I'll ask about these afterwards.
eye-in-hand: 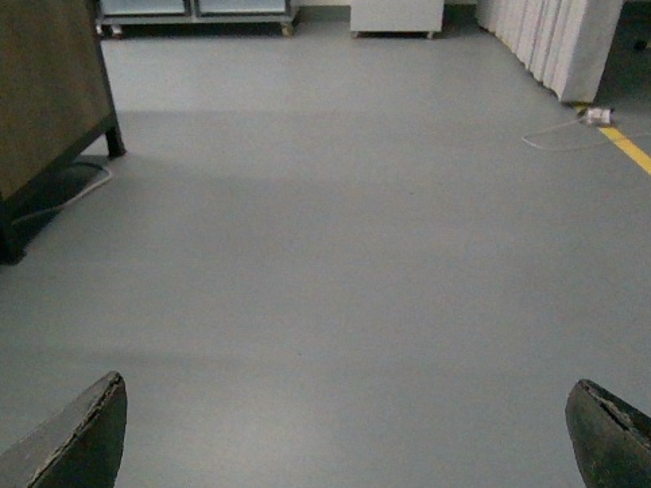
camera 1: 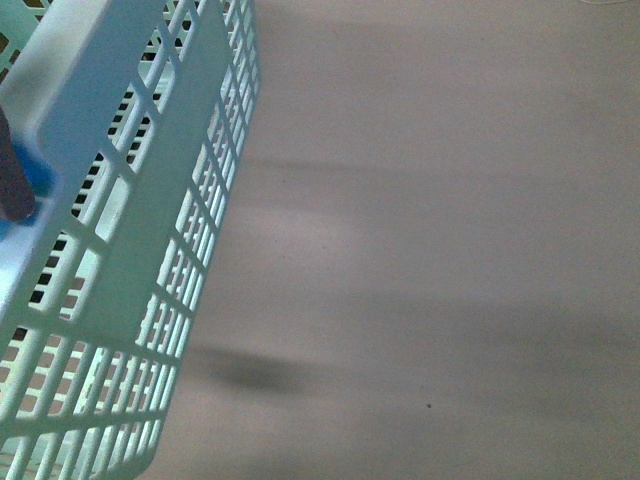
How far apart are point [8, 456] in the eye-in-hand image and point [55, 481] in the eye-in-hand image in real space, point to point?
0.8 cm.
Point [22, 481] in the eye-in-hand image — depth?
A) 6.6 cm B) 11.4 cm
A
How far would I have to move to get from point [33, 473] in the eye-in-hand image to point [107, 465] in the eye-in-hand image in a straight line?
1.9 cm.
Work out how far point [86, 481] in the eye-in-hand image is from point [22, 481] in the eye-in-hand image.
1.4 cm.
